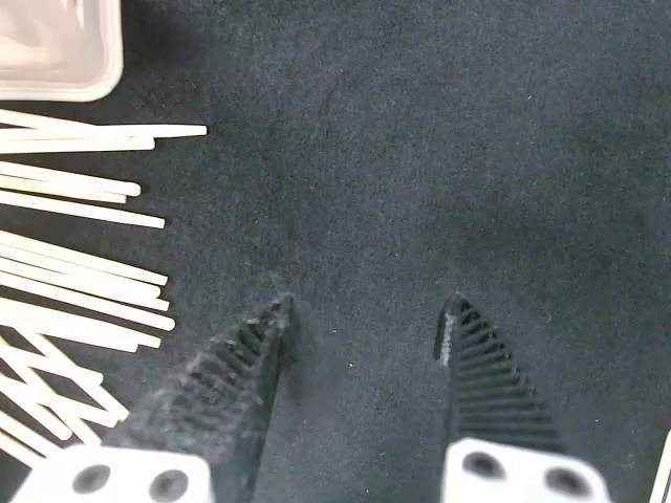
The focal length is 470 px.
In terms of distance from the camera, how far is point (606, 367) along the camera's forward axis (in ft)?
0.76

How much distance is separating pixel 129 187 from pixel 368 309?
125 mm

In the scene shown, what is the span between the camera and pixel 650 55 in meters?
0.22

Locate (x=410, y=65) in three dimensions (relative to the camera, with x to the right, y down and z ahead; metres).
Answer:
(0.037, -0.083, 0.219)

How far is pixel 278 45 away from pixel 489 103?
10.1 centimetres

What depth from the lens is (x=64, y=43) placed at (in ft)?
0.70

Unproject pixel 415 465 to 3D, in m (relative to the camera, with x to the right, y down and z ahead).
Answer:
(0.042, 0.107, 0.232)

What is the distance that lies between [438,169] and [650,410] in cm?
15.7

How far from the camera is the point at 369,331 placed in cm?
22.8

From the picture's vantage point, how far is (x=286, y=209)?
22.3 cm

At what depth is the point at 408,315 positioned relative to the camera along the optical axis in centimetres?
22.7

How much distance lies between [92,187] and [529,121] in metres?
0.20

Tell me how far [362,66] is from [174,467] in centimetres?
18.9

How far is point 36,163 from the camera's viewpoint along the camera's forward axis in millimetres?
219

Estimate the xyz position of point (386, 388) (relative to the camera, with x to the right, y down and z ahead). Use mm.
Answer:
(27, 69, 229)

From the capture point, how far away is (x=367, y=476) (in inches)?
9.14

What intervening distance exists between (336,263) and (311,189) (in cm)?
3.7

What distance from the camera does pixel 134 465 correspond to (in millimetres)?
76
